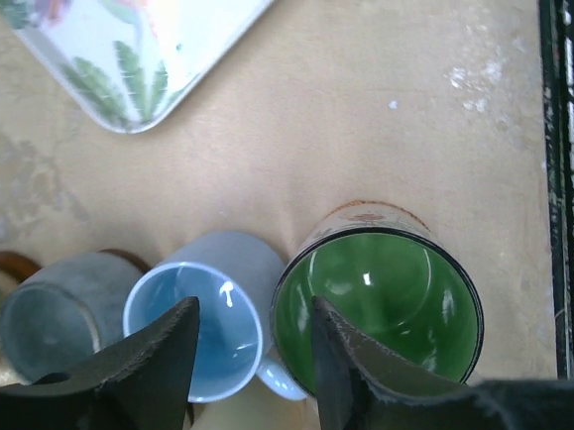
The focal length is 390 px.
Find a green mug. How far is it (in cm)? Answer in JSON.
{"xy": [371, 258], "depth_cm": 28.9}
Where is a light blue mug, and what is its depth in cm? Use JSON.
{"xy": [227, 268], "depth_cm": 22.9}
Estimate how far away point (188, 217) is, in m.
0.321
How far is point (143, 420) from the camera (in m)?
0.084
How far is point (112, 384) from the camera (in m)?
0.069
